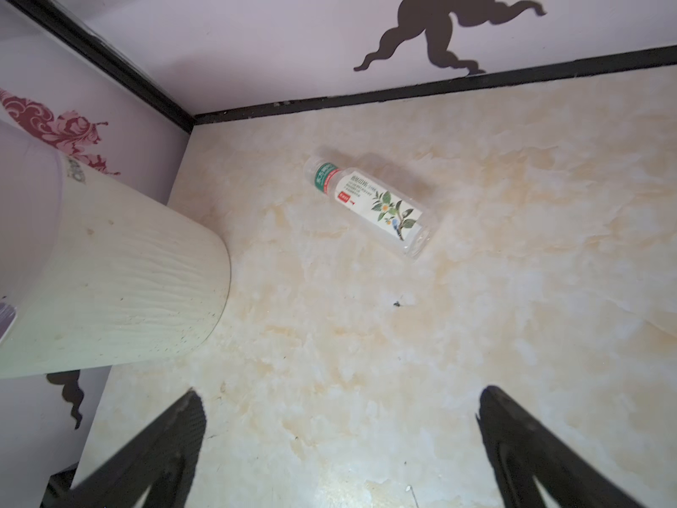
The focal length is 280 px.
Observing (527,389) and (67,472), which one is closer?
(527,389)

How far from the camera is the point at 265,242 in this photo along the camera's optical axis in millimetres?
478

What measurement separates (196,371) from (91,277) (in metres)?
0.234

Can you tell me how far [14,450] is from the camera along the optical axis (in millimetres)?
514

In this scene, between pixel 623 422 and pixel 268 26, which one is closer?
pixel 623 422

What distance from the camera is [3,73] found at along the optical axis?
439 mm

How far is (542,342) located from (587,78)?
0.298m

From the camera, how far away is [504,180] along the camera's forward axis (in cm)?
34.3

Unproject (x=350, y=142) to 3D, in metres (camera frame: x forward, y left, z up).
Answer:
(0.454, -0.019, 0.170)

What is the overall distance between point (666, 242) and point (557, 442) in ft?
1.093

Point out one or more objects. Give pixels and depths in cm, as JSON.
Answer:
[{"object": "cream bin", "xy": [122, 286], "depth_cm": 33.0}]

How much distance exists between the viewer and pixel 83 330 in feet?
1.024

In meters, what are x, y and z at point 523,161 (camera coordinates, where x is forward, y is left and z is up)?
(0.339, -0.224, 0.106)

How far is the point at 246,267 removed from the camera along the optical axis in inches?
18.96

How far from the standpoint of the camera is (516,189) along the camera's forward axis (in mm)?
335

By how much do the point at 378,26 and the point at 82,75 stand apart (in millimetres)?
552

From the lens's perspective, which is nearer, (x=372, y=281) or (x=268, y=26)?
(x=372, y=281)

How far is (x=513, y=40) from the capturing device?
1.183 feet
